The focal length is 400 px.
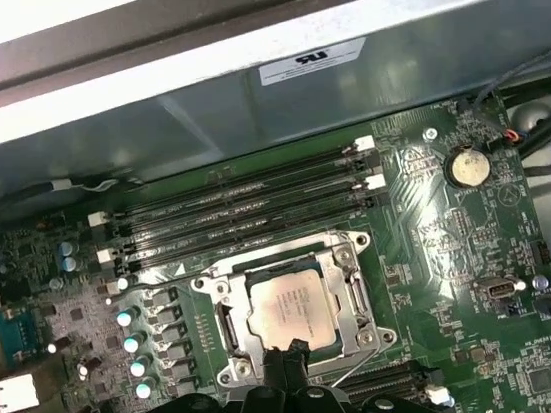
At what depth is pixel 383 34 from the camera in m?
0.109

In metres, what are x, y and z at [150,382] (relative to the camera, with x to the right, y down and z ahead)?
(-0.072, 0.101, 0.222)

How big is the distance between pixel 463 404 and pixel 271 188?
16.1 cm

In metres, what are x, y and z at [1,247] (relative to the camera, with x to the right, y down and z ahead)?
(-0.163, 0.024, 0.227)

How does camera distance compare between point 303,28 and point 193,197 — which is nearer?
point 303,28

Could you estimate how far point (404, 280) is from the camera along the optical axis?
0.224 meters

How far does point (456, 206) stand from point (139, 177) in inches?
6.99

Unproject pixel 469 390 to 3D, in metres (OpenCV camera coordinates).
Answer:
(0.108, 0.103, 0.222)

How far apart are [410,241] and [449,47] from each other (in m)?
0.115

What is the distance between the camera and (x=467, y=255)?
22.4 centimetres

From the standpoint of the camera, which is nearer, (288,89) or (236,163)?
(288,89)

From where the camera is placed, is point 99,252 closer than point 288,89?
No

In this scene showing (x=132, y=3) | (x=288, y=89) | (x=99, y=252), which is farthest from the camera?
(x=99, y=252)

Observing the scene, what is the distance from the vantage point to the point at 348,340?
216 mm

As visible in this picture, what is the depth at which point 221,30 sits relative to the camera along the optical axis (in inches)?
2.95

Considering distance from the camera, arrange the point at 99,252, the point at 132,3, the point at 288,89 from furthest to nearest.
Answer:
the point at 99,252
the point at 288,89
the point at 132,3

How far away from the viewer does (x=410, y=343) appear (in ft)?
0.732

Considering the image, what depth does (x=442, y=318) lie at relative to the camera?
0.223m

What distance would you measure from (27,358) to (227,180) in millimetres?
156

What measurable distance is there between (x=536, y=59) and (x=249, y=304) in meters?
0.183

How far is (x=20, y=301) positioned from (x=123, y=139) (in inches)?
5.93

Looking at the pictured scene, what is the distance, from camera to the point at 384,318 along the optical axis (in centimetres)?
22.4

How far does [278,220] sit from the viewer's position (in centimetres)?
22.4
